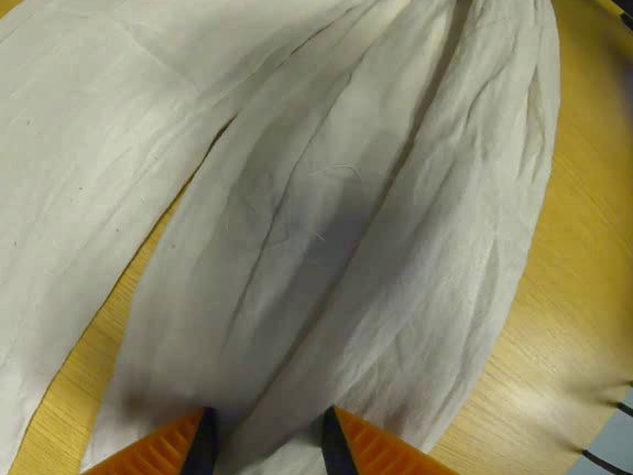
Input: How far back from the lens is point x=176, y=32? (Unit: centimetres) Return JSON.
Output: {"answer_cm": 14.0}
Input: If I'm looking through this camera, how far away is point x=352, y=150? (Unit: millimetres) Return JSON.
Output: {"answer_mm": 136}
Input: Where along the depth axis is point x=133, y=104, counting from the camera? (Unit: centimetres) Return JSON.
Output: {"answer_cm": 13.4}
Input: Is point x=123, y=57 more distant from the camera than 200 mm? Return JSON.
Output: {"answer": false}
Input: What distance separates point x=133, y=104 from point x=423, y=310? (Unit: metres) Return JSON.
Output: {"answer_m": 0.157}
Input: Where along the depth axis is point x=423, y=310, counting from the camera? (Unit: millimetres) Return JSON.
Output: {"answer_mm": 123}
